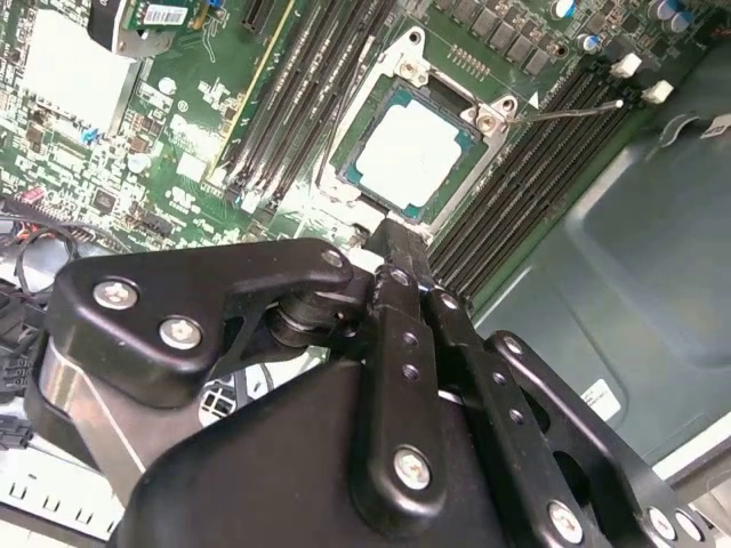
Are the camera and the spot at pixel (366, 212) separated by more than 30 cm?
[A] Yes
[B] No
[B] No
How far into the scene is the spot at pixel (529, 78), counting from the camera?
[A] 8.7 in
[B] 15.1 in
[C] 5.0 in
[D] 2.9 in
[A] 8.7 in
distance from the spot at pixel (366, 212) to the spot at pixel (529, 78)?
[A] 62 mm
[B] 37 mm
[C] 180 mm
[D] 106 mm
[D] 106 mm
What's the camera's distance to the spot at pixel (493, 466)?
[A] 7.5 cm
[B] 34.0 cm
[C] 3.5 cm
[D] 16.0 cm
[A] 7.5 cm
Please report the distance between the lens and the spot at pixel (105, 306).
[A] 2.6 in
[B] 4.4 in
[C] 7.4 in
[A] 2.6 in
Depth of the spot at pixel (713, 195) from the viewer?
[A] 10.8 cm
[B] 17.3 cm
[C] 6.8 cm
[B] 17.3 cm
